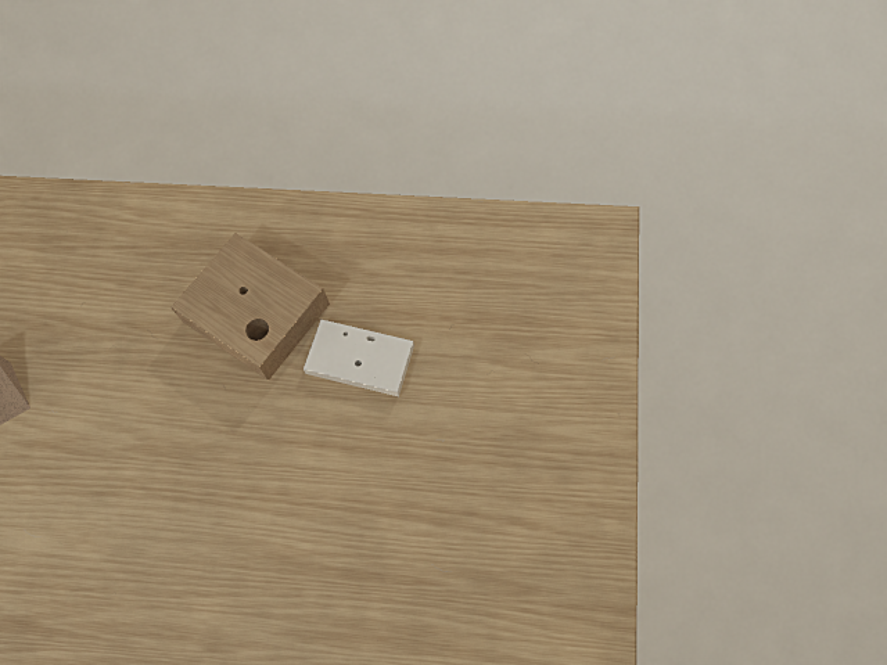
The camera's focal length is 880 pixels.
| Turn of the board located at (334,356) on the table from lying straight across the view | 15° |
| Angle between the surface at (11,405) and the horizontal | 41° |
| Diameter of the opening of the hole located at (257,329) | 0.024 m |
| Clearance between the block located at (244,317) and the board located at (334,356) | 0.009 m |
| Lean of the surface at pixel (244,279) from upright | 89° |
